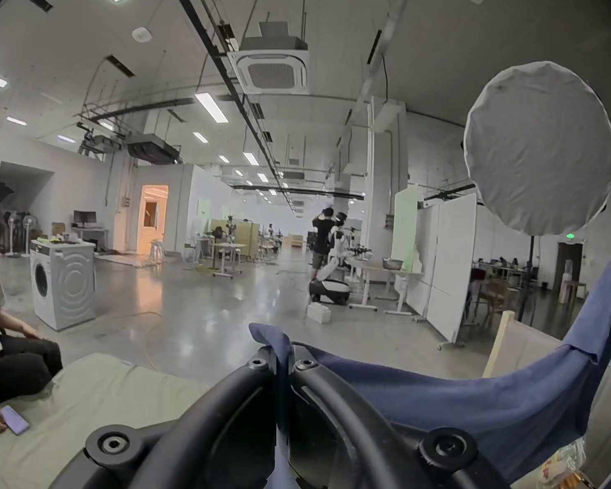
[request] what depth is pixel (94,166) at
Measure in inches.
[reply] About 197.4 in.
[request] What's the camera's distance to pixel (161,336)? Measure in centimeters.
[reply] About 198.0 cm.
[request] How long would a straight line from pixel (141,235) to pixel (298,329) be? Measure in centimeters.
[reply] About 614.0 cm.
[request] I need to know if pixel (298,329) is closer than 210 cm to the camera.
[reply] No.
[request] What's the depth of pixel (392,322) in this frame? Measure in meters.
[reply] About 3.231 m.
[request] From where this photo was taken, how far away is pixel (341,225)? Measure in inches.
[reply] About 160.0 in.
